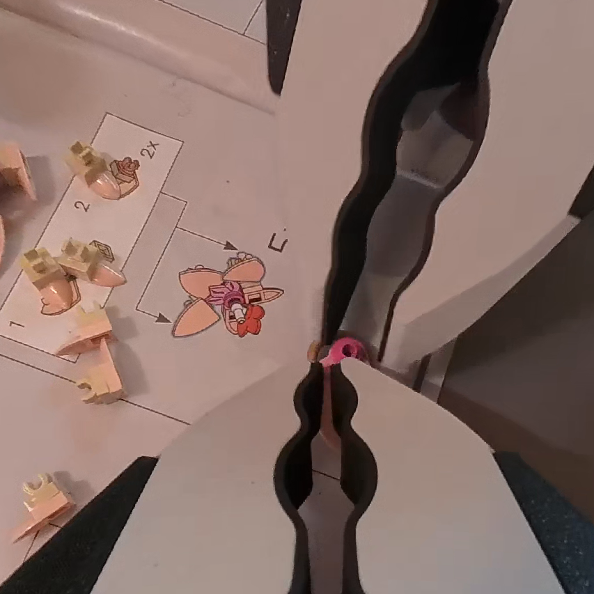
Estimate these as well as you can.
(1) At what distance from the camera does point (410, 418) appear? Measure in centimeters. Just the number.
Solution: 10.0
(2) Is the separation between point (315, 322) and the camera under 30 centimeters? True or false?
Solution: True.
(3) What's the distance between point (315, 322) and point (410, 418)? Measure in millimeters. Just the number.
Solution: 47
